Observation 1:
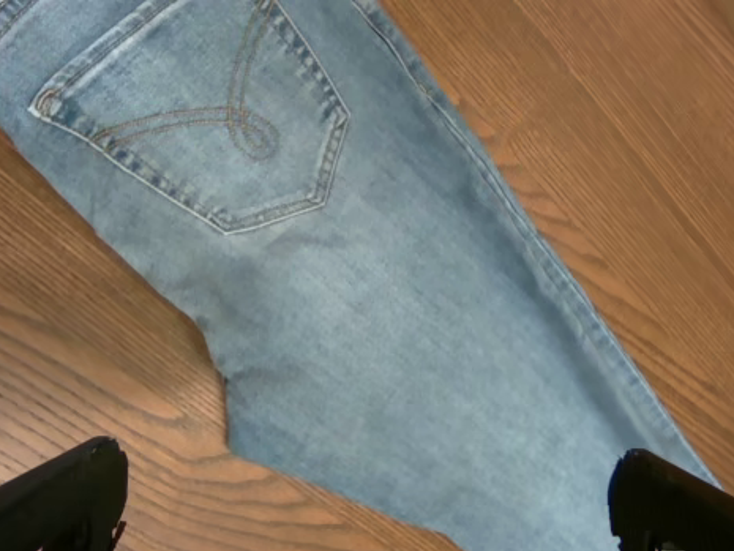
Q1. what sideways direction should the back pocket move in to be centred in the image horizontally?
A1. right

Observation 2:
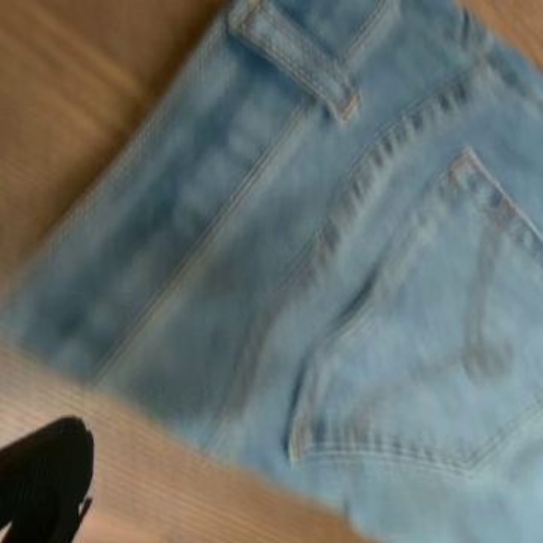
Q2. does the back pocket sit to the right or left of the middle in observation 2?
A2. right

